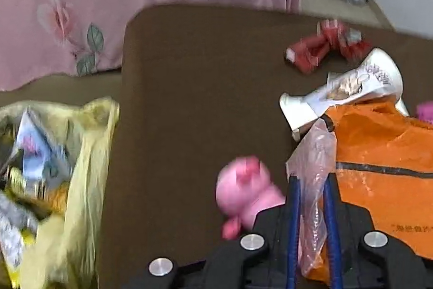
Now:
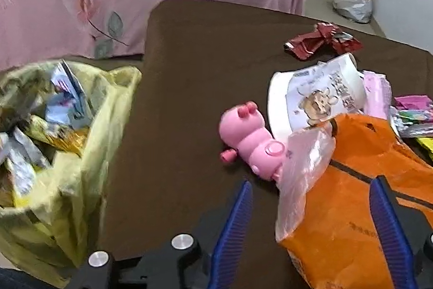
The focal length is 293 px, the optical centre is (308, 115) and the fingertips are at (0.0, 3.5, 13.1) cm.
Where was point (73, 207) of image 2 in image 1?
[66, 288]
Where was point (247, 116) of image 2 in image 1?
[248, 182]
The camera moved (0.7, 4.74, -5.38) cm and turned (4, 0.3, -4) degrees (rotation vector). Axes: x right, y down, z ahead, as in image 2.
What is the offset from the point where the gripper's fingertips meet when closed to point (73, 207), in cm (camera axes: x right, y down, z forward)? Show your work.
Match in image 1: (66, 288)
Lens distortion: too large to triangulate
Estimated depth ≈ 16.9 cm
Right of the camera ≈ -18.8 cm
Down from the camera ≈ 7.3 cm
Offset = (right, down, depth) - fingertips = (-18.8, 7.3, 16.9) - (0.0, 3.5, 13.1) = (-18.8, 3.8, 3.8) cm
Between the fingers? no
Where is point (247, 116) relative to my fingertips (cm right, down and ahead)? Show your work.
Match in image 1: (248, 182)
Lens distortion: small
Corrected for the turn = (248, 182) rotated by (-4, -0.3, 4) degrees = (240, 199)
Disparity in y = 199 - 116 = 83 px
Pixels from centre = 199 - 115 = 84 px
Depth = (focal length × move down - pixels from centre × move ahead) / disparity = (293 × 4.74 - 84 × (-5.38)) / 83 = (1388.82 - (-451.92)) / 83 = 1840.74 / 83 = 22.2 cm
Right of the camera = (x - centre x) × depth / focal length = (247 - 308) × 22.2 / 293 = -4.6 cm
Down from the camera = (y - centre y) × depth / focal length = (116 - 115) × 22.2 / 293 = 0.1 cm
Offset = (right, down, depth) - fingertips = (-4.6, 0.1, 22.2) - (0.0, 3.5, 13.1) = (-4.6, -3.4, 9.1) cm
Between the fingers? no
